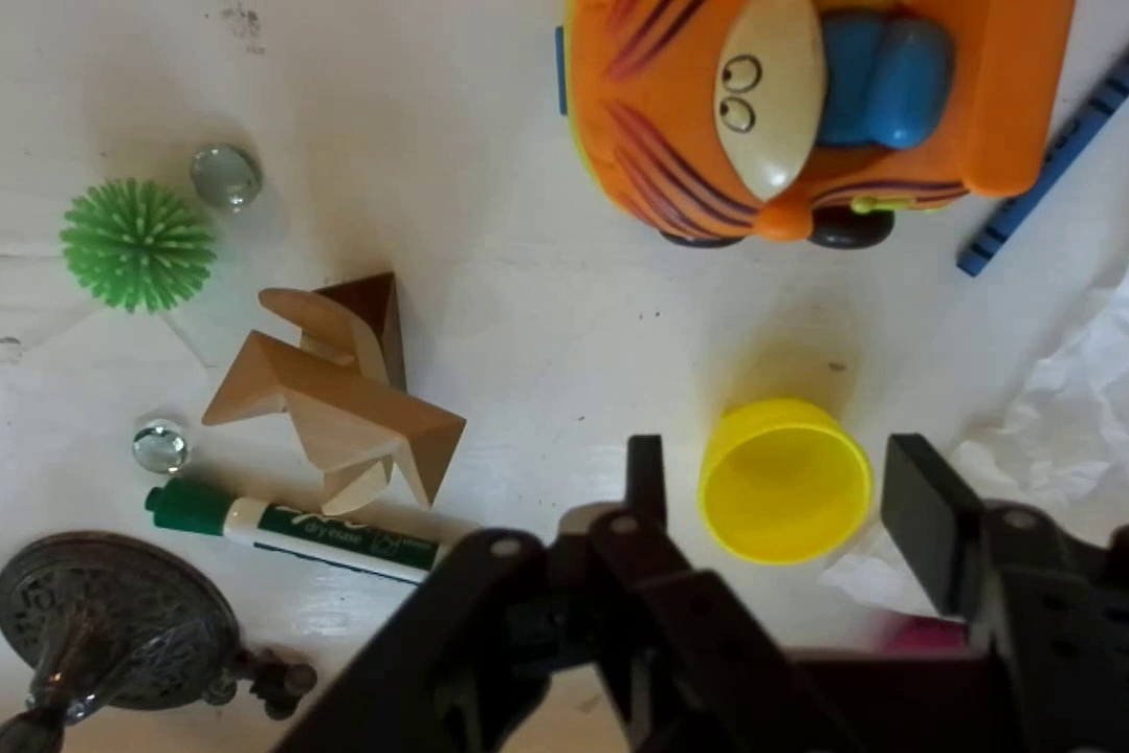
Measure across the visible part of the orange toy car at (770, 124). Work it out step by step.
Real span ≈ 11.4 cm
Opposite edges: (571, 124), (1048, 124)
Span in the image = 1048 − 571 = 477 px
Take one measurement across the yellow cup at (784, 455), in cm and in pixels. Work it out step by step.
Real span ≈ 6.0 cm
Opposite edges: (784, 397), (784, 563)
Span in the image = 563 − 397 = 166 px
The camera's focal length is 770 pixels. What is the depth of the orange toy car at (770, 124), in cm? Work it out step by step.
Distance = focal length × real span ÷ span in the image = 770 × 11.4 ÷ 477 = 18.4 cm
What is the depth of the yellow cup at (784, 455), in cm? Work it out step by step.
Distance = focal length × real span ÷ span in the image = 770 × 6.0 ÷ 166 = 27.8 cm
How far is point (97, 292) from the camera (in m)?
0.224
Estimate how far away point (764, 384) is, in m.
0.279
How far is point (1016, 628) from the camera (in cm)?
9.3
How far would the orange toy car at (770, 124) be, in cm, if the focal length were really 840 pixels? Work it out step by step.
Distance = focal length × real span ÷ span in the image = 840 × 11.4 ÷ 477 = 20.1 cm
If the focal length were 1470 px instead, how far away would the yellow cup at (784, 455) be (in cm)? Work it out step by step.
Distance = focal length × real span ÷ span in the image = 1470 × 6.0 ÷ 166 = 53.1 cm
